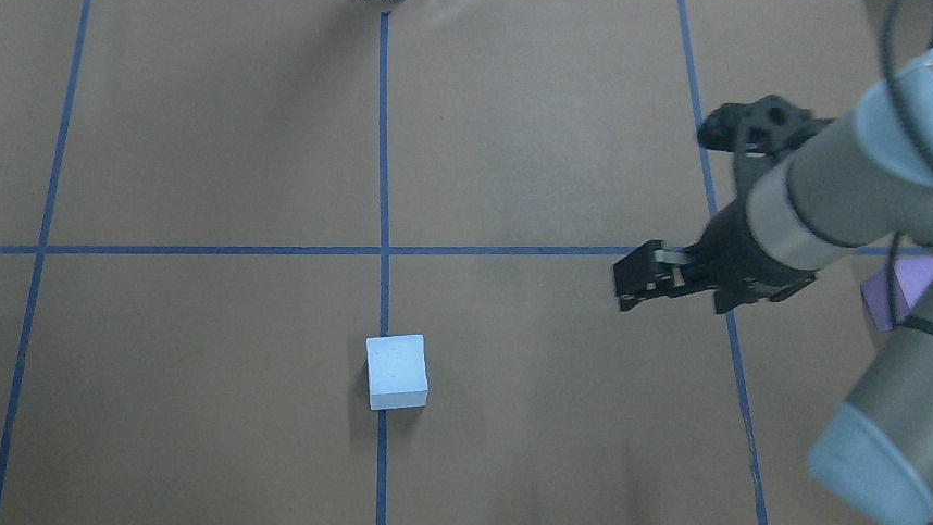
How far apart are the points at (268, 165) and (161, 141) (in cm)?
13.9
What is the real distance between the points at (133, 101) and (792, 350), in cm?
85.3
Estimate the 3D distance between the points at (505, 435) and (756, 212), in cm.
38.7
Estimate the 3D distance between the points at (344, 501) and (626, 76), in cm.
65.1
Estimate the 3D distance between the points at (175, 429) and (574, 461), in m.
0.431
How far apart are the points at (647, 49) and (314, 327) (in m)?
0.585
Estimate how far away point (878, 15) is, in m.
1.032
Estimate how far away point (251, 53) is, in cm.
99.7
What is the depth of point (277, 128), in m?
0.962
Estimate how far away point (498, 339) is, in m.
0.859
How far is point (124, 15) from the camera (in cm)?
101.3
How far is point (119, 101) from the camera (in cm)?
96.8
